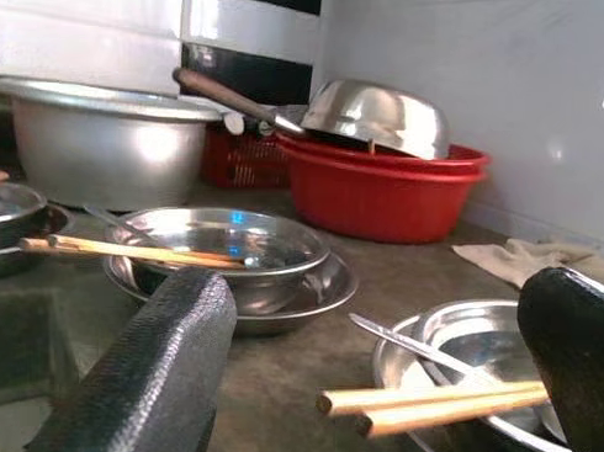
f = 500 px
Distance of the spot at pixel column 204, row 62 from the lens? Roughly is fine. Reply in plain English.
From the lens, the spot at pixel column 204, row 62 is about 92cm away.

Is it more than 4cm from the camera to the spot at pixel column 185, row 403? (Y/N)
Y

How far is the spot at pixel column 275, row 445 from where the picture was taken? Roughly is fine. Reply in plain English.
Relative to the camera, the spot at pixel column 275, row 445 sits at a depth of 23cm.

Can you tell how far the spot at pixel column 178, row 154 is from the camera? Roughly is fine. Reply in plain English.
Along the camera's viewing axis, the spot at pixel column 178, row 154 is 57cm out.

